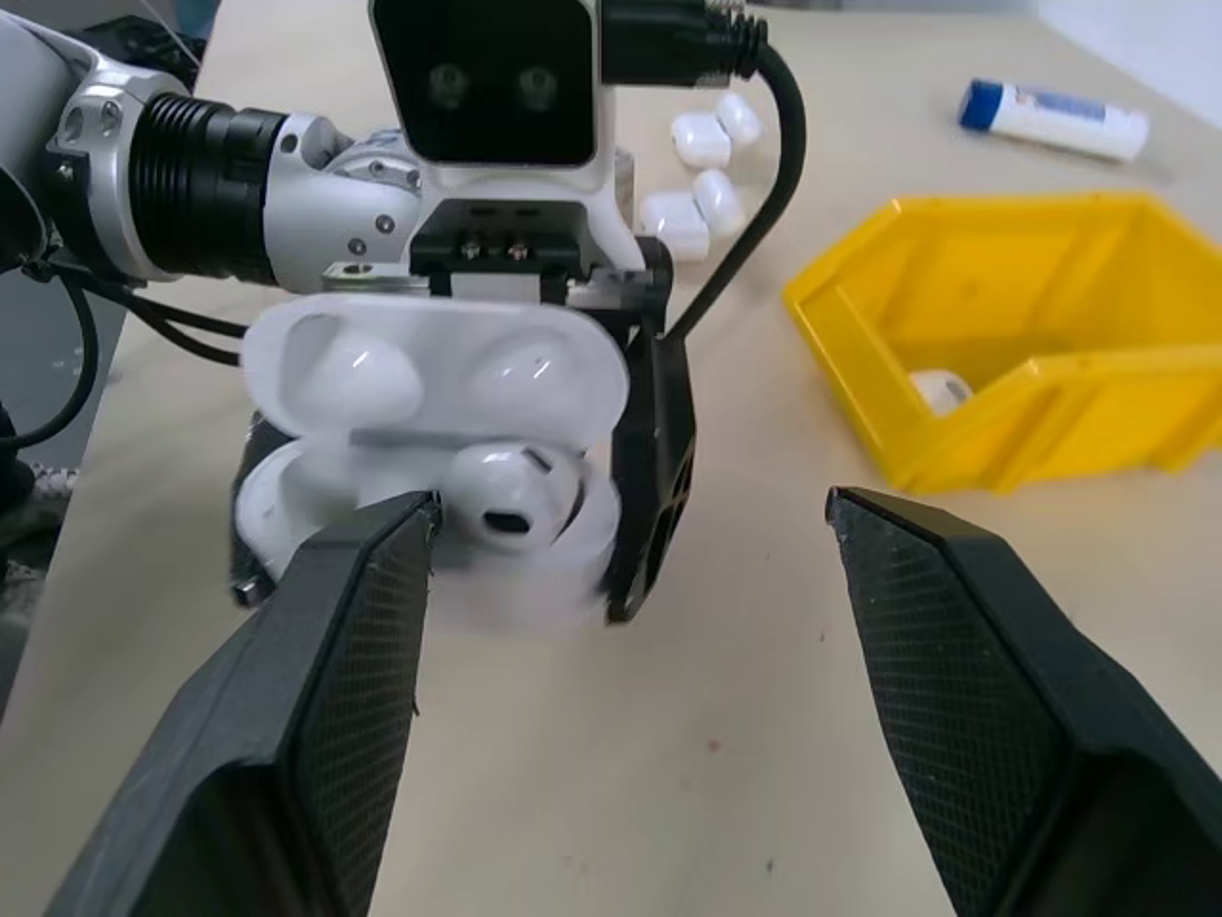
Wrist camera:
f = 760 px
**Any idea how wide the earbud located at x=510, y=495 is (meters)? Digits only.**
0.022

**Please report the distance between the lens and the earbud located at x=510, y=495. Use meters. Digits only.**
0.115

